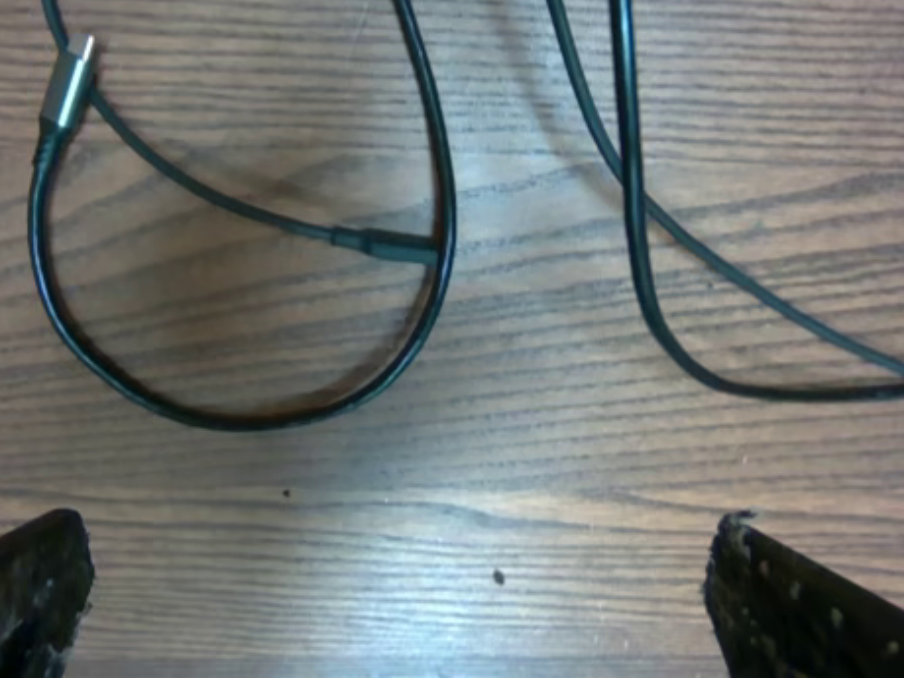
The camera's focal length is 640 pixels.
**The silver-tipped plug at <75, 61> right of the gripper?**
no

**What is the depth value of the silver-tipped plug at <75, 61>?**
18.9 cm

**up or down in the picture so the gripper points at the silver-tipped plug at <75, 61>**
up

